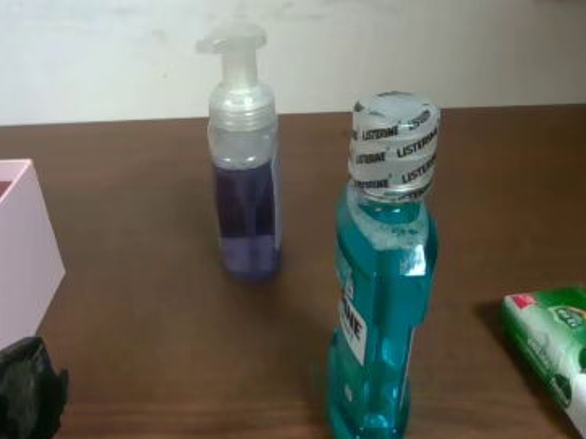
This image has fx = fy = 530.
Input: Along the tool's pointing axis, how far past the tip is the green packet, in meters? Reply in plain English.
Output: Estimated 0.162m.
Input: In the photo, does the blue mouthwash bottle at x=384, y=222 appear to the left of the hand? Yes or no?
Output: no
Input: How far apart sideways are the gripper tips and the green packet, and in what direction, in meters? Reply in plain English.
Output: 0.140m right, more or less.
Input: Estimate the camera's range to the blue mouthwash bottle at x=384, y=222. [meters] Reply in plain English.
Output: Roughly 0.190m from the viewpoint.
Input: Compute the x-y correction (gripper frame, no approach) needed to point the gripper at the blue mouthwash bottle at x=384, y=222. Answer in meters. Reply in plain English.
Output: It's 0.029m right and 0.024m down.
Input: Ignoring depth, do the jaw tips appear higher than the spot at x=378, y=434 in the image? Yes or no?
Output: Yes.
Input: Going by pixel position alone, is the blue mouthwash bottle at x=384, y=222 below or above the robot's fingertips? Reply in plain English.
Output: In the shot, the blue mouthwash bottle at x=384, y=222 is above the robot's fingertips.
